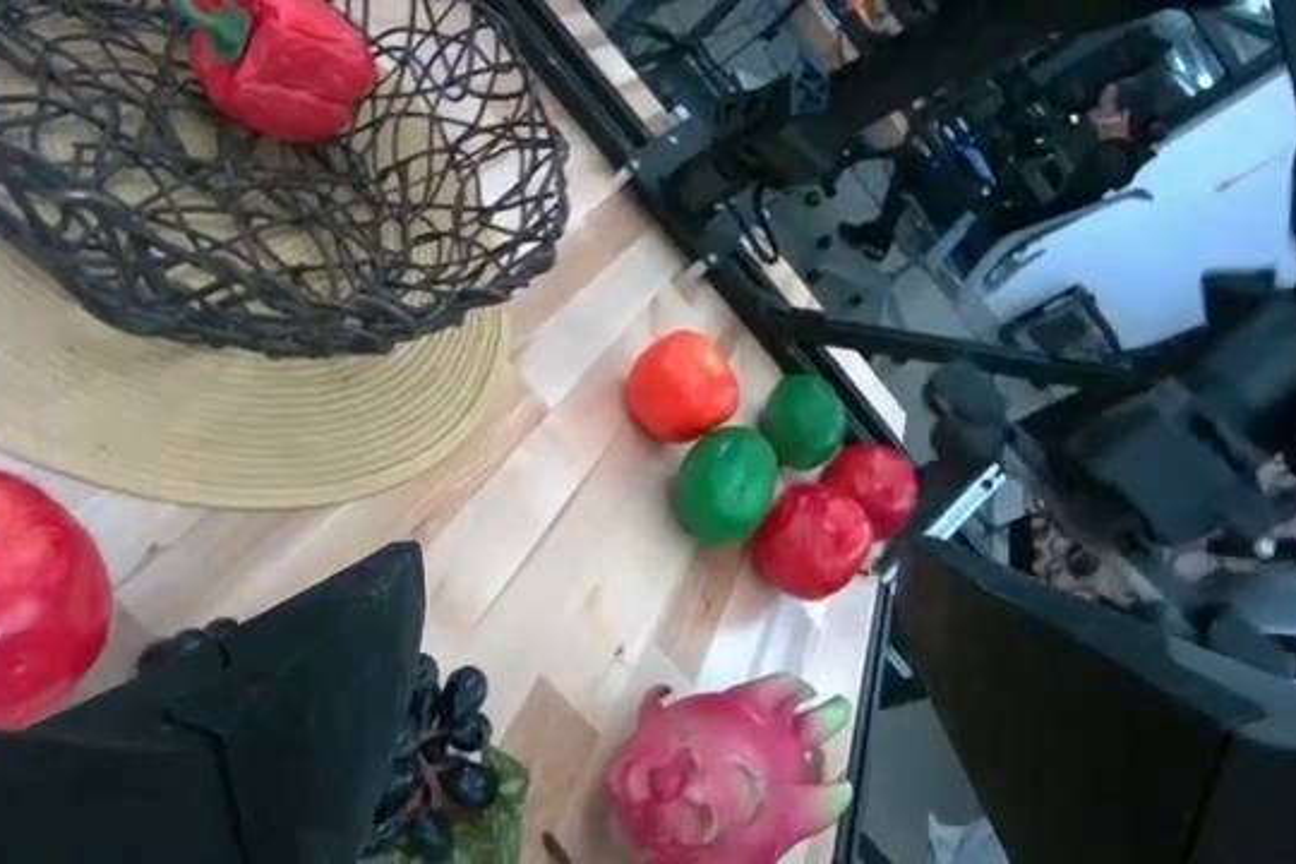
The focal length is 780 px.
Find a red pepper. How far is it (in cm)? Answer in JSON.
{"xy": [282, 61], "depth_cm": 37.8}
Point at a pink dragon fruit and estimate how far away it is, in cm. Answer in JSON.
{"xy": [723, 800], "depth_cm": 33.5}
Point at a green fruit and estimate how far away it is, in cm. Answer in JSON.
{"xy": [723, 483], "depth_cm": 50.7}
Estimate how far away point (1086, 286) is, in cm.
466.6
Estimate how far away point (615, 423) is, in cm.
54.2
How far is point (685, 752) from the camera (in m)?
0.348
